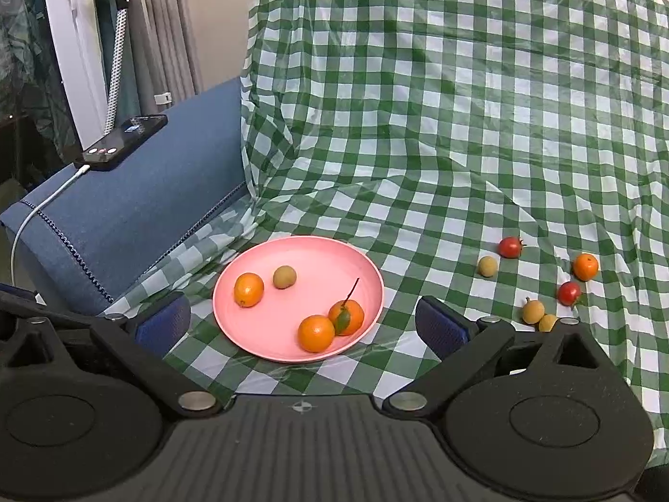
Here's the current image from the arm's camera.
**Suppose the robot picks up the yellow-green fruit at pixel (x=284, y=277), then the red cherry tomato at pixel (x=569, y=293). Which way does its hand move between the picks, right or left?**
Right.

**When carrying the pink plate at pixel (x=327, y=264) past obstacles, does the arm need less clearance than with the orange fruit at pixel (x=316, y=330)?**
No.

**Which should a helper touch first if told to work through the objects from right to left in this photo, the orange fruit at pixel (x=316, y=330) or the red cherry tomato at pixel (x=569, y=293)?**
The red cherry tomato.

